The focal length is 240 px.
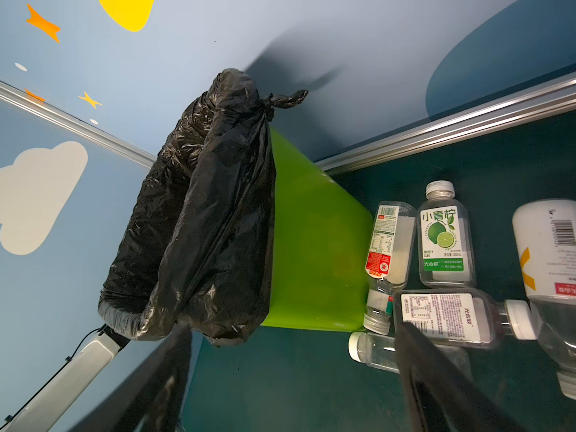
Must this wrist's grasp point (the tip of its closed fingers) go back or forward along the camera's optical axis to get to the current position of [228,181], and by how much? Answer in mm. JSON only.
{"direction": "forward", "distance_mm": 145}

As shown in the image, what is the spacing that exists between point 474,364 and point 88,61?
80.3 cm

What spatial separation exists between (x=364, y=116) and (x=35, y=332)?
3.026 feet

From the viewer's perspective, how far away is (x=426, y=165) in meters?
0.467

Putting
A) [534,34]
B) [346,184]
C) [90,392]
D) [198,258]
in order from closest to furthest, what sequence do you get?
[198,258]
[534,34]
[346,184]
[90,392]

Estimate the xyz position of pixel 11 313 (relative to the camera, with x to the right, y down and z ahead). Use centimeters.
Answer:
(-67.4, 21.9, 60.7)

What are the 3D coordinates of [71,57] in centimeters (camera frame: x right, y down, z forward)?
(-42.9, -29.3, 45.7)

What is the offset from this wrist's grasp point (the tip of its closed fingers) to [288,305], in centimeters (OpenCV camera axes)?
(0.2, 5.6, 20.6)

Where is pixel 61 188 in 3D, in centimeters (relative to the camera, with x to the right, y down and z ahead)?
(-64.0, -7.6, 67.8)

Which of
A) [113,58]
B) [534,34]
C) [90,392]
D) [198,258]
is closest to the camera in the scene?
[198,258]

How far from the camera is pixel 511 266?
33.6 cm

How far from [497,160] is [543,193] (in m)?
0.076

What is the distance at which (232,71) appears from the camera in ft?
0.939

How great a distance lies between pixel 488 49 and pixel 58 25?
666mm

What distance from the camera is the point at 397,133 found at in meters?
0.472

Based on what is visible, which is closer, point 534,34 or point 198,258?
point 198,258

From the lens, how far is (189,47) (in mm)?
383

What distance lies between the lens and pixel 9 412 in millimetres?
600

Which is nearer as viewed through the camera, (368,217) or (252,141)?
(252,141)

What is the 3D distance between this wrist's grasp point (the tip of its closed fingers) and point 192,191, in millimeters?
165

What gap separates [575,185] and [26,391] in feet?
3.728

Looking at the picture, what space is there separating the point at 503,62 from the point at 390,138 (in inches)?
6.72

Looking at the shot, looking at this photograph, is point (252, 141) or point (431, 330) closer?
point (252, 141)

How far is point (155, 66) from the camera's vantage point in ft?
1.428

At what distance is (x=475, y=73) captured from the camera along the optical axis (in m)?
0.335

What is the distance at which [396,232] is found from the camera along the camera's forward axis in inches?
15.97

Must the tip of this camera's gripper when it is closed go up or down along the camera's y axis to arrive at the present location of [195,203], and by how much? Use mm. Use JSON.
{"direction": "up", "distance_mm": 55}
